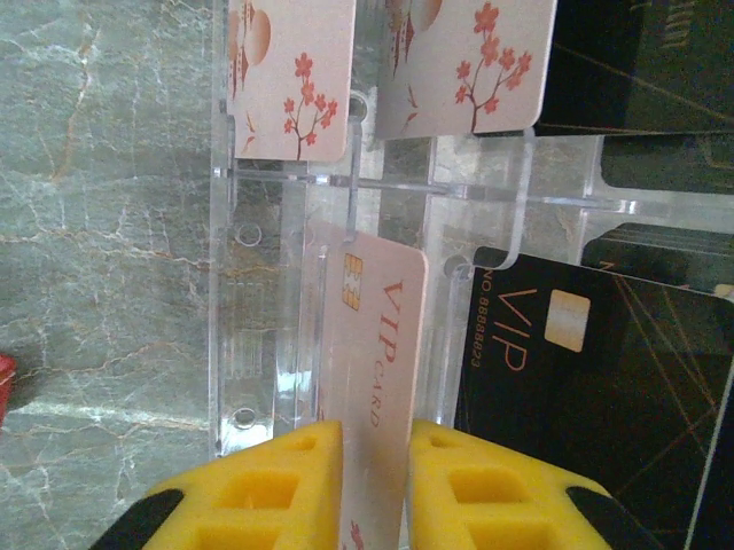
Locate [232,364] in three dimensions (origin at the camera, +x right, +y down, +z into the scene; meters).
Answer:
(-0.045, 0.031, 0.146)

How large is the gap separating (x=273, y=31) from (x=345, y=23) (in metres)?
0.017

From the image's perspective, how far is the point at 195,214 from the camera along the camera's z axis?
0.133 metres

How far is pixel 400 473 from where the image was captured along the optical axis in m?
0.084

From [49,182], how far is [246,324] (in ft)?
0.220

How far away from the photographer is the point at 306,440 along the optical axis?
3.19 inches

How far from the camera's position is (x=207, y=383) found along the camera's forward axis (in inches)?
5.70

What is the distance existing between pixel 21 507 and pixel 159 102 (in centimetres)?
13.0

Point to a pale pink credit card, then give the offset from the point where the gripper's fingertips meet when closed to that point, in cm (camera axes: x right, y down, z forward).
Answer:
(383, 321), offset (0.2, -2.5, -0.6)

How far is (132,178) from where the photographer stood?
127mm

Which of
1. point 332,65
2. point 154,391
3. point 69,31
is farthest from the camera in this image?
point 154,391

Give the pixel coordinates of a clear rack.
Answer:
(264, 230)

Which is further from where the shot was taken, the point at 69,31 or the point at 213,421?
the point at 213,421

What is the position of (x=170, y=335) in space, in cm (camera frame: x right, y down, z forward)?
(-6.2, 2.0, 13.8)

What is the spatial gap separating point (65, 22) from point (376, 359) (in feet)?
0.385

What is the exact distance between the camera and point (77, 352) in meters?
0.132

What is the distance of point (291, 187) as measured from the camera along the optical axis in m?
0.136

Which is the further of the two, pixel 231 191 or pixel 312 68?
pixel 231 191

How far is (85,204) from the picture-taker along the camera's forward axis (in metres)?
0.125
